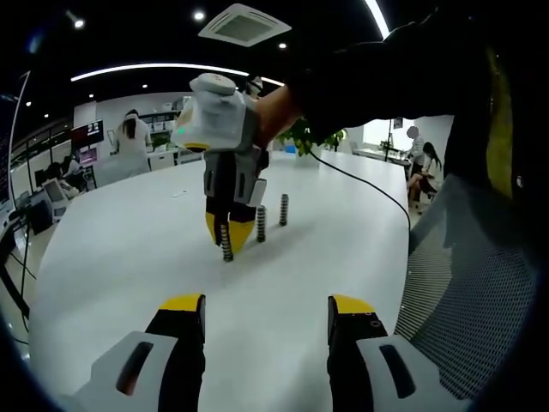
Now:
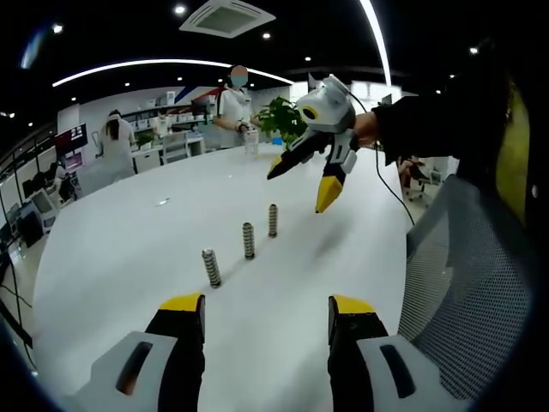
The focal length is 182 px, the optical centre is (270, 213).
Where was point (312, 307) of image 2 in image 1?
[317, 284]
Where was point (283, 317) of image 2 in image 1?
[289, 290]
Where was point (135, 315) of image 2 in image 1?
[146, 283]
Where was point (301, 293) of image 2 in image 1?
[307, 272]
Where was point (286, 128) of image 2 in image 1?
[299, 136]
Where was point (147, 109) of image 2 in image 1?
[163, 112]
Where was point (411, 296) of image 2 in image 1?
[412, 285]
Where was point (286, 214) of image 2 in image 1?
[296, 209]
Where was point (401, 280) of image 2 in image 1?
[401, 268]
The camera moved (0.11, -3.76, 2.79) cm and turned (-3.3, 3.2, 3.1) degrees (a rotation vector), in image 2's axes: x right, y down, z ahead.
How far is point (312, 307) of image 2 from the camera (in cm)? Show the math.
Match in image 1: (317, 284)
Lens distortion: too large to triangulate
Depth by eye ≈ 18.9 cm
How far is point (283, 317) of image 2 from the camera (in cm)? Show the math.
Match in image 1: (289, 290)
Lens distortion: too large to triangulate
Depth by eye ≈ 18.0 cm
